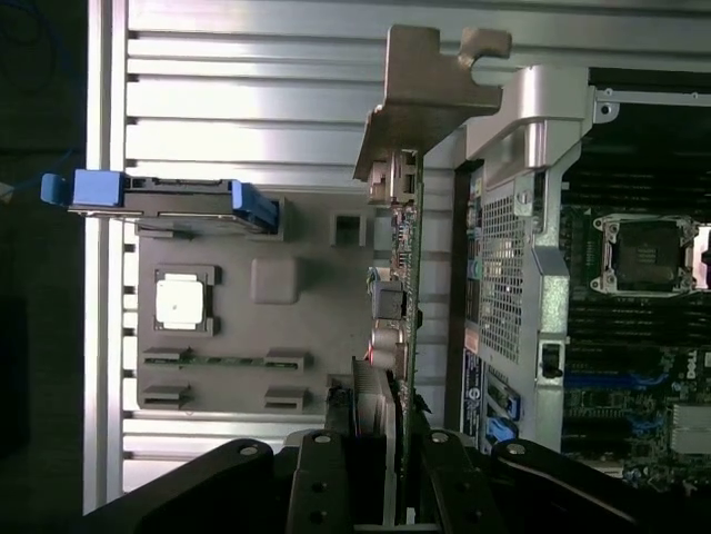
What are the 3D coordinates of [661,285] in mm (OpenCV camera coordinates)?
(280, 12, 395)

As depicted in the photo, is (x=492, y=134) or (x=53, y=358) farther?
(x=53, y=358)

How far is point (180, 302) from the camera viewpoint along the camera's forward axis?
38.8 cm

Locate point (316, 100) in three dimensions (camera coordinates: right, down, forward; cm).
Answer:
(-3.6, -16.0, 40.7)

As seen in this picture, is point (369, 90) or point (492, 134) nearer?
point (492, 134)

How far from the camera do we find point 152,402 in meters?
0.39

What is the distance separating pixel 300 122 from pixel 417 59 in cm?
33.9

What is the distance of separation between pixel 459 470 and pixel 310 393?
0.33 metres

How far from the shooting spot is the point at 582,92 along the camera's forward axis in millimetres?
242

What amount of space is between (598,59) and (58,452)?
159.9 cm

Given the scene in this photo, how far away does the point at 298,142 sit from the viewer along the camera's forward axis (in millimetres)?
408

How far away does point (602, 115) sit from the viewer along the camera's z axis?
0.808 feet

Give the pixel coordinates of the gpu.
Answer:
(402, 288)

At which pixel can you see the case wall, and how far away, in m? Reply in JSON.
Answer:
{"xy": [507, 223], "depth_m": 0.302}

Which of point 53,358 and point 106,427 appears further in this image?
point 53,358

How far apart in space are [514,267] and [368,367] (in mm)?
176

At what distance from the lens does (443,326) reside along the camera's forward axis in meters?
0.41

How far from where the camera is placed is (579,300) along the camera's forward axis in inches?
15.58

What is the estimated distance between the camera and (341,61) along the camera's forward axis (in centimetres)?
40.5
